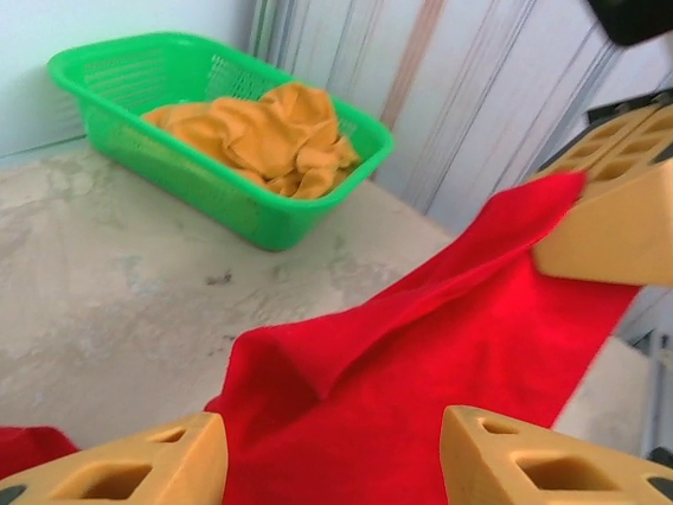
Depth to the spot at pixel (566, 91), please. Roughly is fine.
roughly 58 centimeters
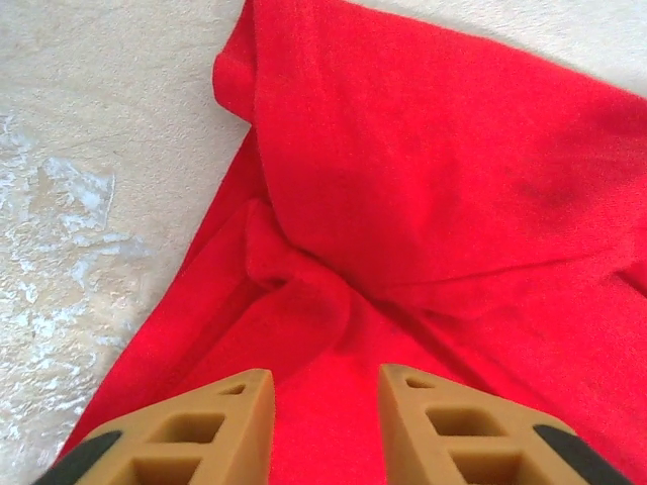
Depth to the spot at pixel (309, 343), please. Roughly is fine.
roughly 13 centimeters
